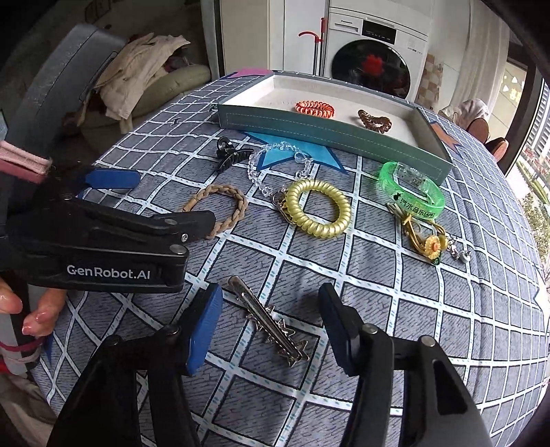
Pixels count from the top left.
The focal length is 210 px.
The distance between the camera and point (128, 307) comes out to 4.6 inches.
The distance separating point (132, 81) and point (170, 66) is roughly 10.0 inches.
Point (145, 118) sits 34.0 inches from the camera.
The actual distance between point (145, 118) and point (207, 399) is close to 48.2 inches.
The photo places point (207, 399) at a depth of 3.5 inches.
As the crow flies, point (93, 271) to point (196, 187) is 5.3 inches.
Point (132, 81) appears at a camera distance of 26.9 inches.
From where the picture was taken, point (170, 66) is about 31.9 inches away.
